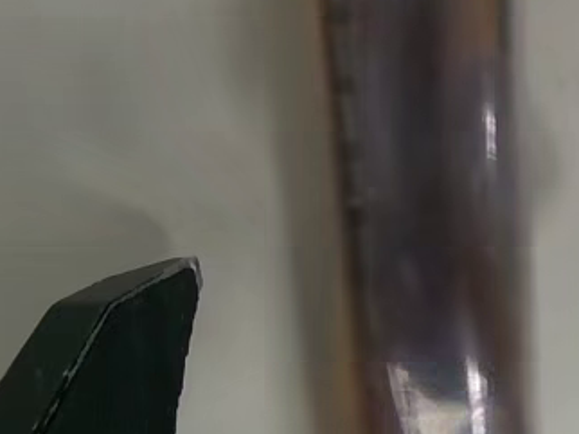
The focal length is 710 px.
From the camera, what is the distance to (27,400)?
0.217 feet

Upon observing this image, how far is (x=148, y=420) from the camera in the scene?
8.4 cm

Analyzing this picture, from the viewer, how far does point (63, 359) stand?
2.75 inches

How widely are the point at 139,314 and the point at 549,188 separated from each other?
0.076 meters

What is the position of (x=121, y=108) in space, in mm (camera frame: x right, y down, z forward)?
(-26, -17, 117)

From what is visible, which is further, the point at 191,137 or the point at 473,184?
the point at 191,137

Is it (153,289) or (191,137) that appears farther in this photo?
(191,137)

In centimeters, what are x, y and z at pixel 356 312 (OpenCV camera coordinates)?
(1.0, 1.4, 10.7)

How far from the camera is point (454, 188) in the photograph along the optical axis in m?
0.097

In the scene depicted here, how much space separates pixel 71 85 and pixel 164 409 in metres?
0.055

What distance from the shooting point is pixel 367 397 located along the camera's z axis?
11.0 centimetres

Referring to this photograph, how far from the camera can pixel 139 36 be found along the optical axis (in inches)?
4.52

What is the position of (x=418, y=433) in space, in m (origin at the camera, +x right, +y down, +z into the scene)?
(0.020, 0.033, 0.107)

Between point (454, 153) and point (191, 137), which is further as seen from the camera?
point (191, 137)

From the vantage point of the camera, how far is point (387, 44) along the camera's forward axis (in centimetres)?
9.3

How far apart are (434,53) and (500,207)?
0.085 feet

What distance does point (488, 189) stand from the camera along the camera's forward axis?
9.9 cm

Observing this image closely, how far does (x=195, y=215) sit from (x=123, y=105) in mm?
21

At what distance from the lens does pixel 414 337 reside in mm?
103
